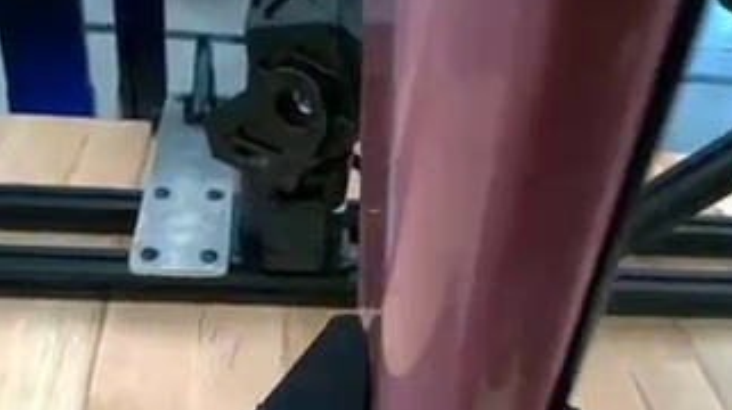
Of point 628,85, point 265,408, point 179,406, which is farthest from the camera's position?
point 179,406

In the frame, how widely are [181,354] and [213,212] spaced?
86 millimetres

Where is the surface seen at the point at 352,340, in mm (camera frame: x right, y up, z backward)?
(-2, -18, -96)

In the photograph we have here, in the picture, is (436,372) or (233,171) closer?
(436,372)

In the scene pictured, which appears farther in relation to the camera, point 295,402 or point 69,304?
point 69,304

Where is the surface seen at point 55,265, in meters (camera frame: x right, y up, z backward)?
(-0.159, -0.031, -0.369)

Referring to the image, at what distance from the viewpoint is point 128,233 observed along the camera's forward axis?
40.1cm

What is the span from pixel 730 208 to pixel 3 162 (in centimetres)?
46.9

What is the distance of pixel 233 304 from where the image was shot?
0.38 meters

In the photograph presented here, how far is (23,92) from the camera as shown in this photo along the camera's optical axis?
64.8 cm

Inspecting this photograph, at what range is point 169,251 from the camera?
37.8 centimetres

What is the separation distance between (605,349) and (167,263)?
0.770ft

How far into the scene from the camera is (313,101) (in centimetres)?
33.0

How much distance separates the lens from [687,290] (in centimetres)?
41.9

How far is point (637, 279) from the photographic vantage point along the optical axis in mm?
423

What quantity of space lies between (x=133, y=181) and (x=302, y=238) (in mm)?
141

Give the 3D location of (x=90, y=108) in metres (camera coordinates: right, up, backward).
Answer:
(-0.256, 0.090, -0.675)

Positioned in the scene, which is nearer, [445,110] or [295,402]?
[445,110]

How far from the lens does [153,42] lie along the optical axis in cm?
105.5

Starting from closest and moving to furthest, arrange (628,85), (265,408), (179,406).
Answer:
(628,85) → (265,408) → (179,406)

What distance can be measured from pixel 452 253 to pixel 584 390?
351mm

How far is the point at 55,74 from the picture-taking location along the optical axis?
64.9cm

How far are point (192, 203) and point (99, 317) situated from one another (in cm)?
8.2
